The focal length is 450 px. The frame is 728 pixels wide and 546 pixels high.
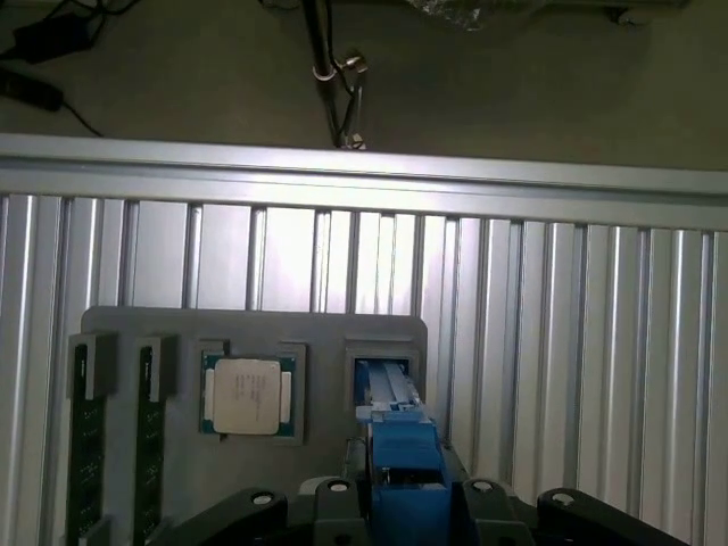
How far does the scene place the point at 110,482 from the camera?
0.260 meters

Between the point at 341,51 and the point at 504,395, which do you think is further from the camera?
the point at 341,51

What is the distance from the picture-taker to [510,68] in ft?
3.712

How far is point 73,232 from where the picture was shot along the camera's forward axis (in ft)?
0.897

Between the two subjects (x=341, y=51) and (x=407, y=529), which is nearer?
(x=407, y=529)

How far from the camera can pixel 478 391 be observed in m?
0.274

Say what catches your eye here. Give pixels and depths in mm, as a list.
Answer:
- square silver processor chip [249,396]: 249 mm
- disk [405,448]: 108 mm

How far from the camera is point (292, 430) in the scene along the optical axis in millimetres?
253

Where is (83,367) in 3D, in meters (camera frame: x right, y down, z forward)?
(-0.151, 0.049, 0.240)

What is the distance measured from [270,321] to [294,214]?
67 millimetres

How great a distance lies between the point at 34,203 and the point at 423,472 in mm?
290

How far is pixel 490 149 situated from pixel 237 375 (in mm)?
1026

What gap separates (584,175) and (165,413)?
0.292 m

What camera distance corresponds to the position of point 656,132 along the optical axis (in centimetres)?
113.3

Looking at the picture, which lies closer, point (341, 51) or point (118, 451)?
point (118, 451)

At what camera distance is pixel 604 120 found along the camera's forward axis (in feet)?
3.712

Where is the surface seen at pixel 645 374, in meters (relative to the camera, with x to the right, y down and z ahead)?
(0.175, 0.060, 0.275)

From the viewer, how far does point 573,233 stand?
278mm
